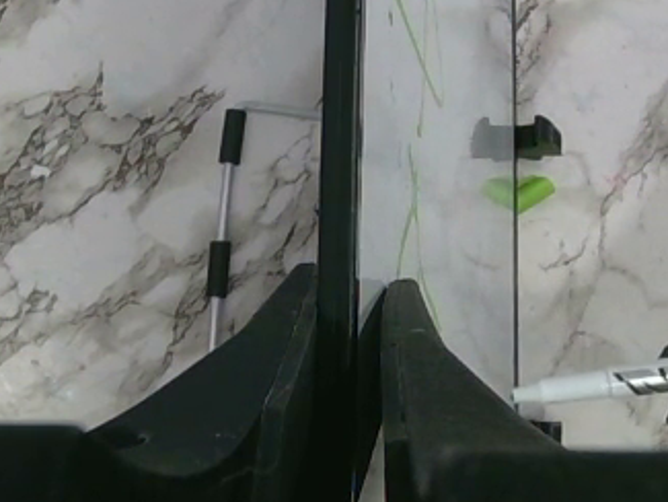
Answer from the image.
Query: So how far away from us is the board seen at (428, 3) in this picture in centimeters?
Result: 18.5
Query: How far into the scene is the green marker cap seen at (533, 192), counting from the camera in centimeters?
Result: 42.5
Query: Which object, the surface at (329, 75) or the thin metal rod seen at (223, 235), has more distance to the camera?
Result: thin metal rod seen at (223, 235)
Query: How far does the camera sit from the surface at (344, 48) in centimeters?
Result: 12.5
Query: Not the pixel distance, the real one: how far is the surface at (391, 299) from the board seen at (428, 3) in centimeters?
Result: 8.8
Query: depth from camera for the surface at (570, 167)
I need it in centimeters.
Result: 44.2
